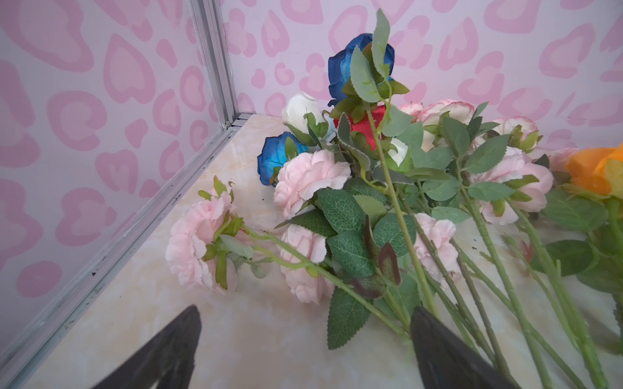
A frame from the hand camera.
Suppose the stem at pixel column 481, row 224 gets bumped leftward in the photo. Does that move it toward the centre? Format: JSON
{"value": "yes"}

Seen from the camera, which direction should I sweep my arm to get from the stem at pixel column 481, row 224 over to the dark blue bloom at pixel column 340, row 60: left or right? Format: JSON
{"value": "left"}

